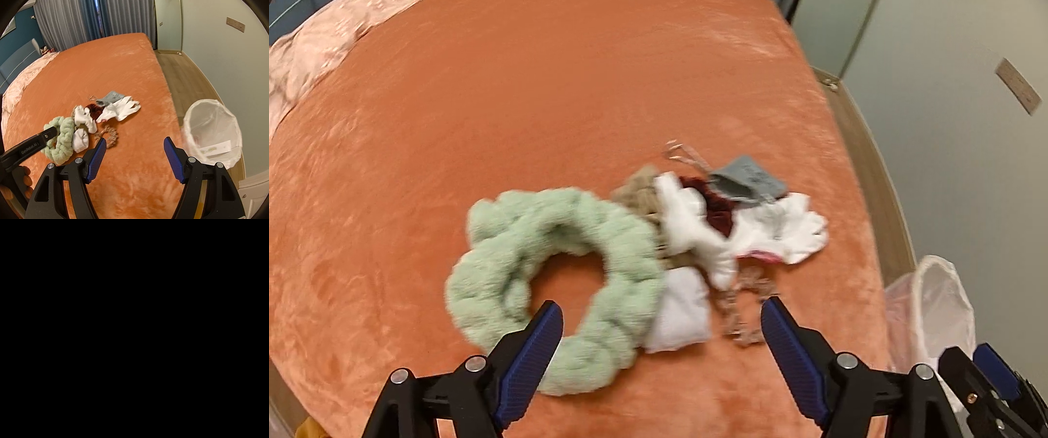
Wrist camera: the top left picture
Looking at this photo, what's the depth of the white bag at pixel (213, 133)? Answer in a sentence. The white bag at pixel (213, 133) lies at roughly 370 millimeters from the camera.
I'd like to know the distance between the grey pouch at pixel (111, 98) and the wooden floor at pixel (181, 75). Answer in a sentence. The distance from the grey pouch at pixel (111, 98) to the wooden floor at pixel (181, 75) is 1204 millimeters.
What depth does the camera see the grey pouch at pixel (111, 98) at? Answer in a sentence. The grey pouch at pixel (111, 98) sits 394 millimeters from the camera.
